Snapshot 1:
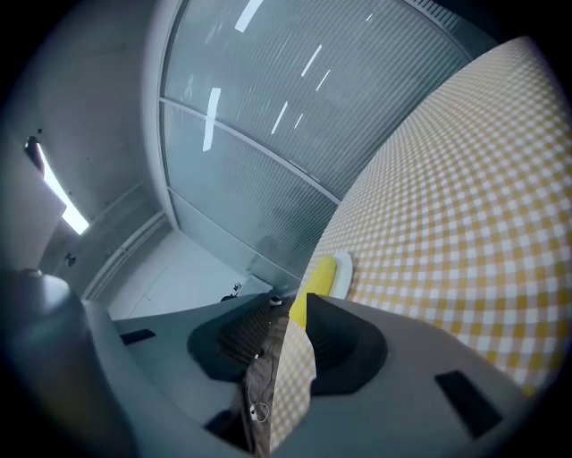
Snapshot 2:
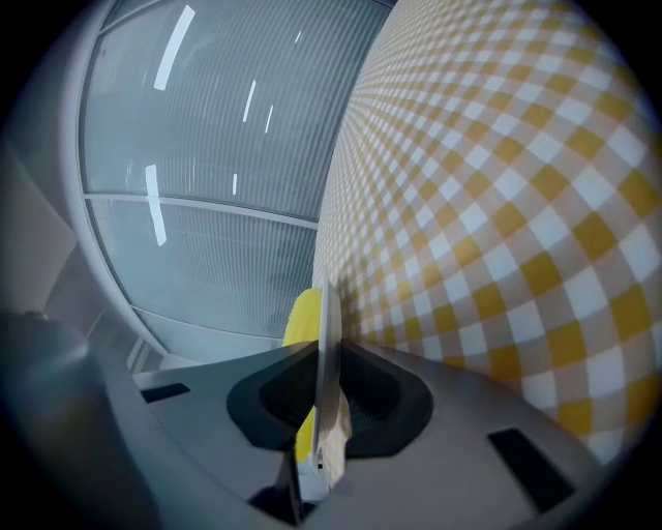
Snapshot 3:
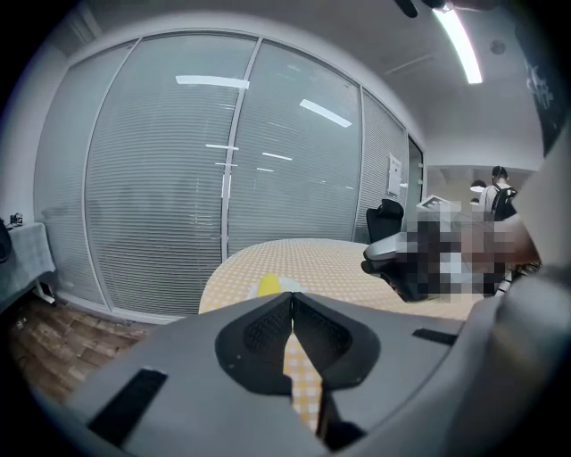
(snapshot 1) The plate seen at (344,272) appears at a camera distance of 9.6 inches.
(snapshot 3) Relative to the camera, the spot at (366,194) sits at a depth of 44.7 inches.
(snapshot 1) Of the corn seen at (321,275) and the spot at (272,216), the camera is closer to the corn seen at (321,275).
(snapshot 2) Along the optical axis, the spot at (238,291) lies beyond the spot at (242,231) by 8.2 inches.
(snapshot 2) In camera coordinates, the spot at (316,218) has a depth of 26.8 inches.
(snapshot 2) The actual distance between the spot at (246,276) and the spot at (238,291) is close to 5.7 inches.
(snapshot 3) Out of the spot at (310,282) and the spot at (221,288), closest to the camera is the spot at (221,288).
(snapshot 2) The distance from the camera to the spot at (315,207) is 25.5 inches.
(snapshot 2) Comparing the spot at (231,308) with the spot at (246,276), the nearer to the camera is the spot at (246,276).
